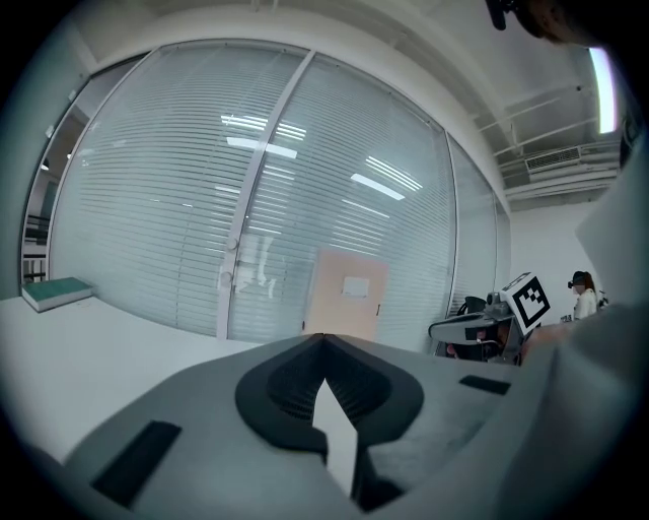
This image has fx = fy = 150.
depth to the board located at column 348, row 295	439mm
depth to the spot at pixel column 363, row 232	565mm
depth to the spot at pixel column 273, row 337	454mm
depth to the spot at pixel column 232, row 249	393mm
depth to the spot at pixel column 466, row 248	847mm
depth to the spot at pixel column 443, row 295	761mm
